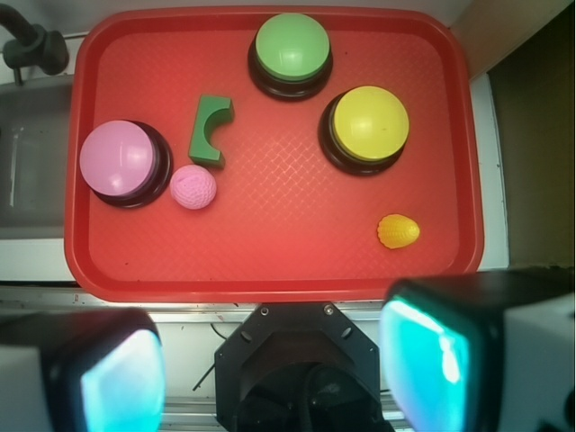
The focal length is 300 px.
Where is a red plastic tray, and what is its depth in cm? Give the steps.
Location: (271, 271)
Opposite edges: (69, 157), (475, 150)
Apparent size = sqrt((475 - 69)^2 + (157 - 150)^2) = 406 px
Actual size ≈ 40.5 cm
Depth = focal length * actual size / apparent size = 300 * 40.5 / 406 = 29.9 cm
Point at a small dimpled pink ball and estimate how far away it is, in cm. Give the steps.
Location: (193, 188)
Opposite edges: (176, 170), (209, 203)
Apparent size = sqrt((209 - 176)^2 + (203 - 170)^2) = 47 px
Actual size ≈ 4.1 cm
Depth = focal length * actual size / apparent size = 300 * 4.1 / 47 = 26.2 cm
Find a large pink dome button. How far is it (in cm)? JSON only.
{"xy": [120, 159], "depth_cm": 26.1}
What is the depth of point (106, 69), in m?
0.301
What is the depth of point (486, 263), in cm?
30.6
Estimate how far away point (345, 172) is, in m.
0.296
